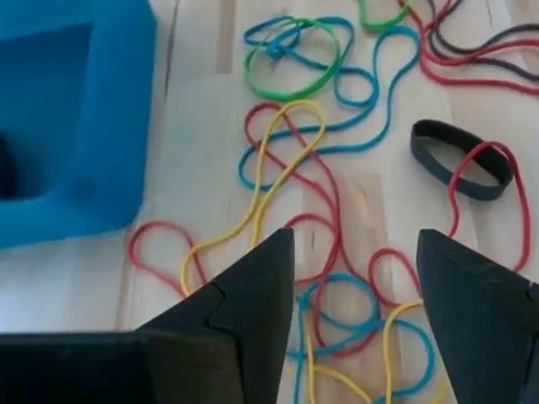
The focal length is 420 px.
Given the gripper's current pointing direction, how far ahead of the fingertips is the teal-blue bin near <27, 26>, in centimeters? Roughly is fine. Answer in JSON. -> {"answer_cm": 23}
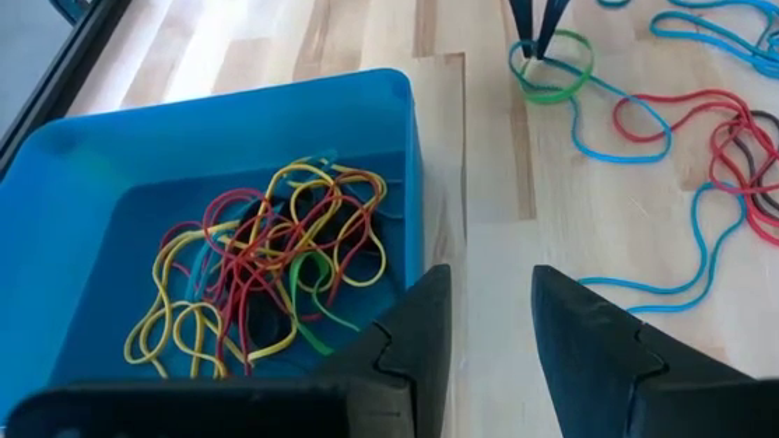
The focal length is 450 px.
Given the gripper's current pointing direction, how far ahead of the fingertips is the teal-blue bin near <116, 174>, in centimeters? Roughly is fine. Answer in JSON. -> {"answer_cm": 22}
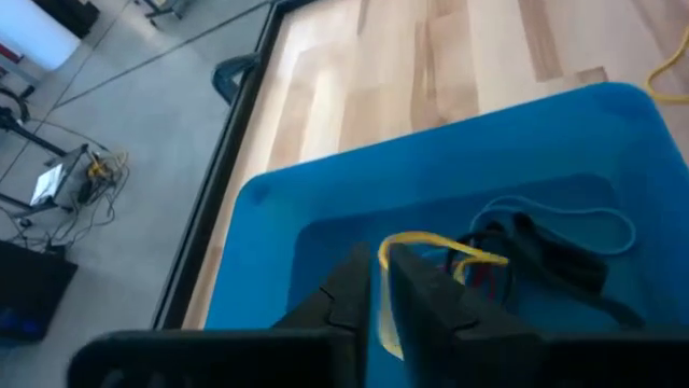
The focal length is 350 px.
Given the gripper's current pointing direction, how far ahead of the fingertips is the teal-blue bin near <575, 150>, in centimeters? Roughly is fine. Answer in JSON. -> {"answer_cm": 11}
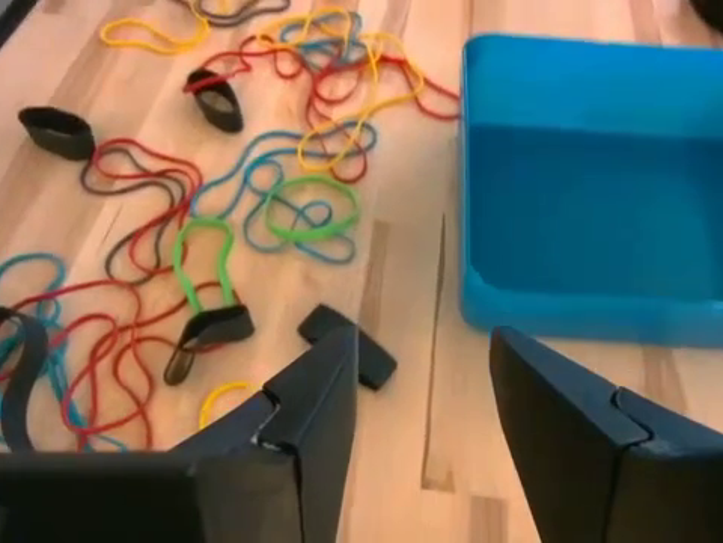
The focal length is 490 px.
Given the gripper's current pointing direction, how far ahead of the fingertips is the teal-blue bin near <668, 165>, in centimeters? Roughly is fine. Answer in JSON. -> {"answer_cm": 26}
